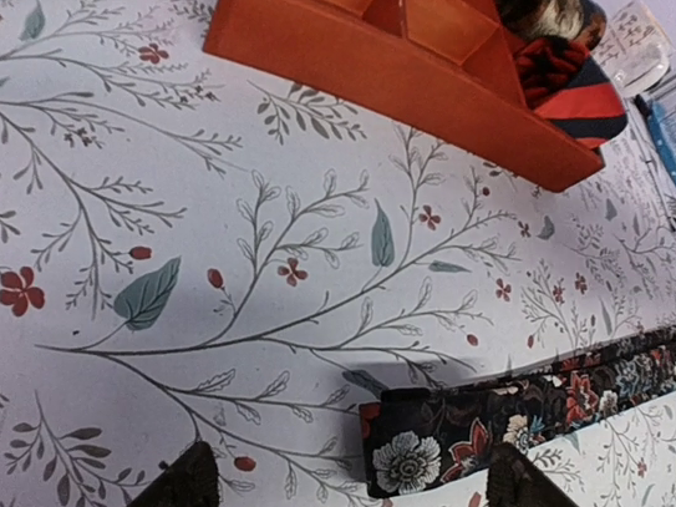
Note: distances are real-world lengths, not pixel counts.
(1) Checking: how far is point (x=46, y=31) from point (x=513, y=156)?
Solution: Straight-line distance, point (x=46, y=31) to point (x=513, y=156): 28.4 centimeters.
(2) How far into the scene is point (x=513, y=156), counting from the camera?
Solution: The range from the camera to point (x=513, y=156) is 26.1 centimeters.
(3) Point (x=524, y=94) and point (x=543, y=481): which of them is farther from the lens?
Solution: Comparing how far point (x=524, y=94) and point (x=543, y=481) are from the camera, the farther is point (x=524, y=94).
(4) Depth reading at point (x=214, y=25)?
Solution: Relative to the camera, point (x=214, y=25) sits at a depth of 17.6 centimeters.
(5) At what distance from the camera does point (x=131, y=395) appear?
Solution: From where the picture was taken, point (x=131, y=395) is about 13.2 centimeters away.
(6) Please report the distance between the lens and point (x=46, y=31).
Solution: From the viewpoint of this photo, point (x=46, y=31) is 15.6 centimeters away.
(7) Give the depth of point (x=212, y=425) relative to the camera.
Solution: The depth of point (x=212, y=425) is 14.1 centimeters.
